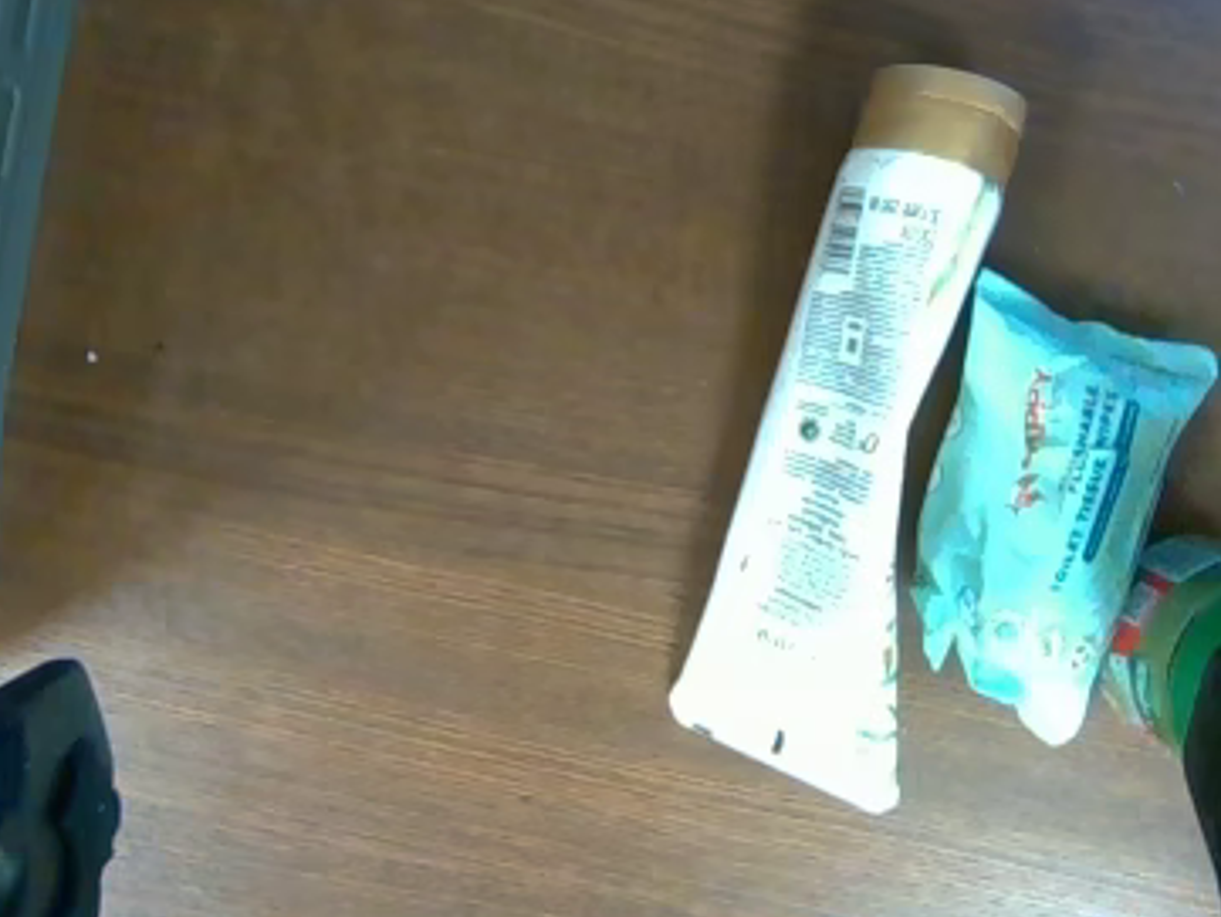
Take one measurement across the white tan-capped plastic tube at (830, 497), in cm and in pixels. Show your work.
True span: about 21.1 cm
Edge pixels: (780, 770), (910, 68)
Span in the image = sqrt((910 - 780)^2 + (770 - 68)^2) = 714 px
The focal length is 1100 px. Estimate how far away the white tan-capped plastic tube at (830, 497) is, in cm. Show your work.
Distance = focal length * true span / span in the image = 1100 * 21.1 / 714 = 32.5 cm
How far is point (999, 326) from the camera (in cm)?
32.8
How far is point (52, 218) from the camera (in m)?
0.35
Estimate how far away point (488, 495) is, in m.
0.35
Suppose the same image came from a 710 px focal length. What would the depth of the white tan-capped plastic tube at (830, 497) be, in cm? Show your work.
Distance = focal length * true span / span in the image = 710 * 21.1 / 714 = 21.0 cm
